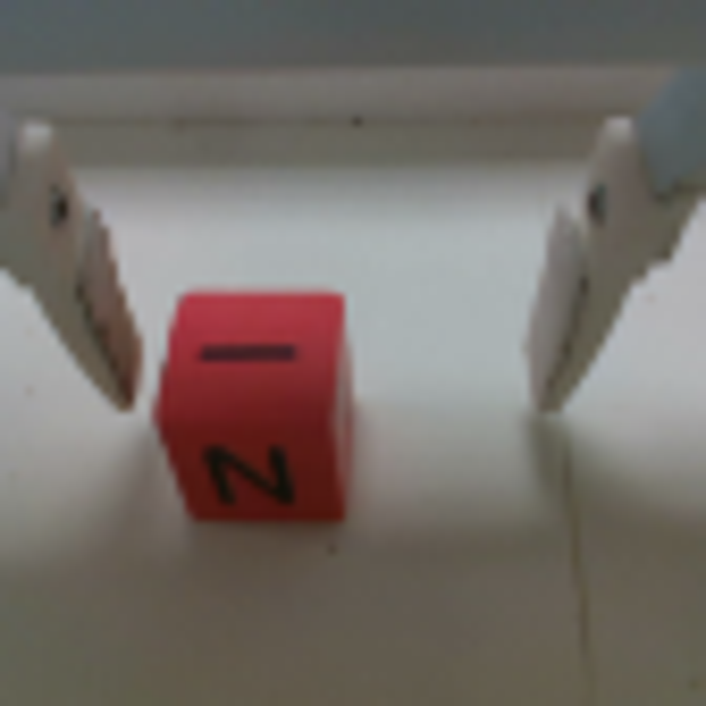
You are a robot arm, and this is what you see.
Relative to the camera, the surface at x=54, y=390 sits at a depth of 0.219 m.
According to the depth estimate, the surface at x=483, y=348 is 0.219 m from the camera.
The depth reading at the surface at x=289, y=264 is 0.243 m.
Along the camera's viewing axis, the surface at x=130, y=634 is 0.177 m out.
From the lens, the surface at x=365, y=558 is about 0.184 m away.
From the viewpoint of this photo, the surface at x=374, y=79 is 0.274 m away.
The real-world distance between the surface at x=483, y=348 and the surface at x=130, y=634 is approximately 0.104 m.
